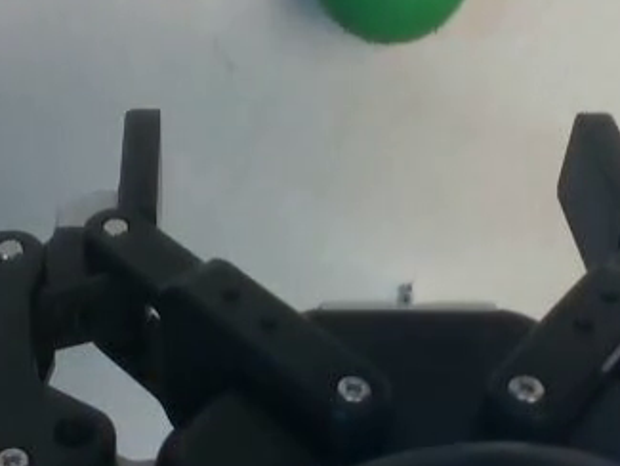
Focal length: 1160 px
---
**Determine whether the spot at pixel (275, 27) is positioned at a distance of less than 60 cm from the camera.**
yes

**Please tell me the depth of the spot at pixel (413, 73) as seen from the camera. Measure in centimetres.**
Its depth is about 35.7 cm.

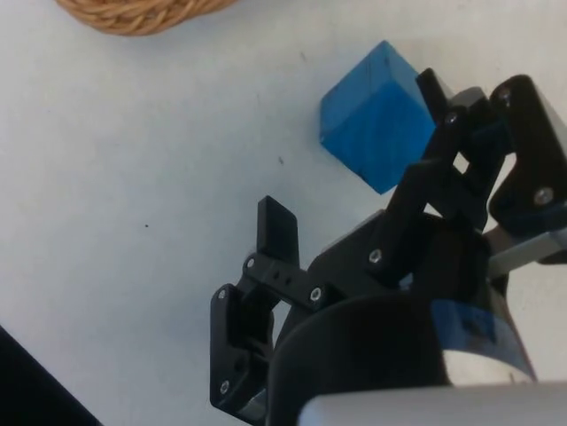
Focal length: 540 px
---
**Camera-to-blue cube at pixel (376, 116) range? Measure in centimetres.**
Looks like 26.1 cm.

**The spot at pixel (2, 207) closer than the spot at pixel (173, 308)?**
yes

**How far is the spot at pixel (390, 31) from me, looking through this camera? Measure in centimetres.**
It's 28.6 cm away.

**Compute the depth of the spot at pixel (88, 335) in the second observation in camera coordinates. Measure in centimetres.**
Maybe 46.7 cm.

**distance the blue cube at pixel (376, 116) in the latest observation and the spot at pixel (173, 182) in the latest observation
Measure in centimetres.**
It comes to 15.5 cm.

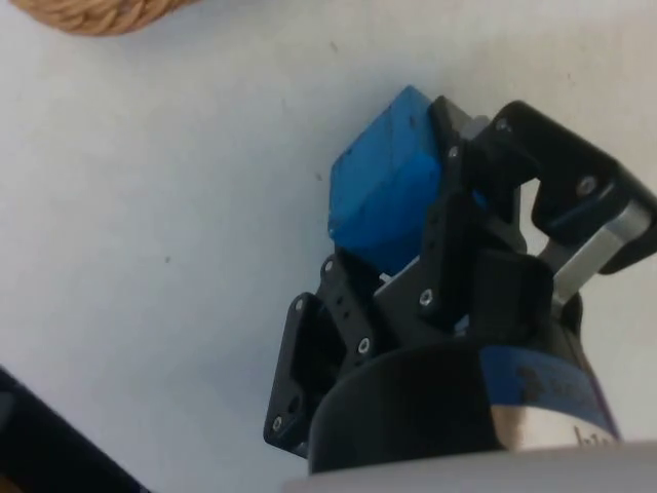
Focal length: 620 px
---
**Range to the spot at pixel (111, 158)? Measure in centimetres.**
It's roughly 32.4 cm from the lens.

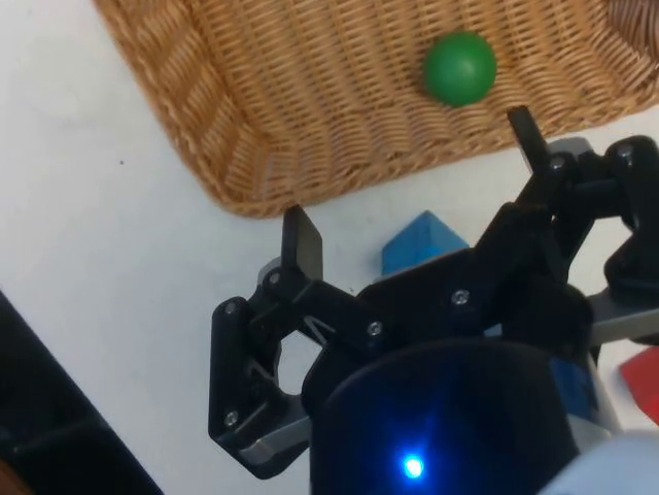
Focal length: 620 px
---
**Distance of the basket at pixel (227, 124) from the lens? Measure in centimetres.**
Depth: 41.3 cm.

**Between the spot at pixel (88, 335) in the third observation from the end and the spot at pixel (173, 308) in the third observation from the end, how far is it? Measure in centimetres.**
Roughly 8.8 cm.

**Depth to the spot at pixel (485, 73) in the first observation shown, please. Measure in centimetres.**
35.9 cm, roughly.

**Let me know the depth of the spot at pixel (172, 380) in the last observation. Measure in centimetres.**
58.9 cm.

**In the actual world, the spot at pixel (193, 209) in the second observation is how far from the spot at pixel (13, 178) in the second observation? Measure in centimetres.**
I'd say 12.1 cm.

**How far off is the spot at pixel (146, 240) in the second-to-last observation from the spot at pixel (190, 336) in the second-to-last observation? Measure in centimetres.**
Around 8.5 cm, point to point.

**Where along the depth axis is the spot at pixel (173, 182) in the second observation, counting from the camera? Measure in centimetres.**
35.8 cm, roughly.

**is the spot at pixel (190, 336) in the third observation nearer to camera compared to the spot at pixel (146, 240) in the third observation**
no

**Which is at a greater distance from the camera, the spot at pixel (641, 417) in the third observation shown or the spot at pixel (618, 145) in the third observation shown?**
The spot at pixel (641, 417) in the third observation shown is the more distant one.

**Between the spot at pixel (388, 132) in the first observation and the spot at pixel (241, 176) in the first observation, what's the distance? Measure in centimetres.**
I'd say 4.8 cm.

